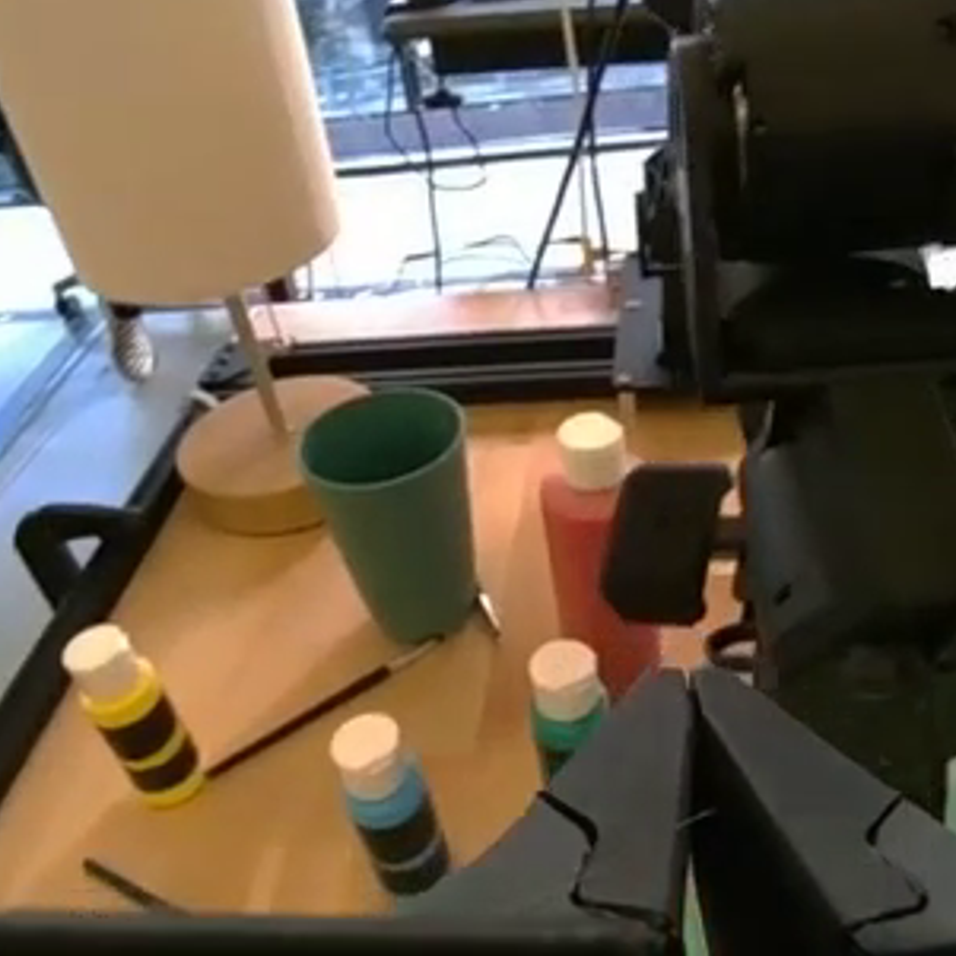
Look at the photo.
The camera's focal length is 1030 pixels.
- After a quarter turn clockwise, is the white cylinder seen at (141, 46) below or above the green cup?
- Above
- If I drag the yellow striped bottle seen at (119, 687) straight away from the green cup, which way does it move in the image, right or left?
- Left
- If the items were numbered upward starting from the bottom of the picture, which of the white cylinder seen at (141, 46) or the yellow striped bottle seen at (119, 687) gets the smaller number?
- The yellow striped bottle
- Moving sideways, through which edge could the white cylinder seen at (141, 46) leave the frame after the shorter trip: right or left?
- Left
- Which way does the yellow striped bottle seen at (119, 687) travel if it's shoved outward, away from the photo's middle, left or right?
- Left
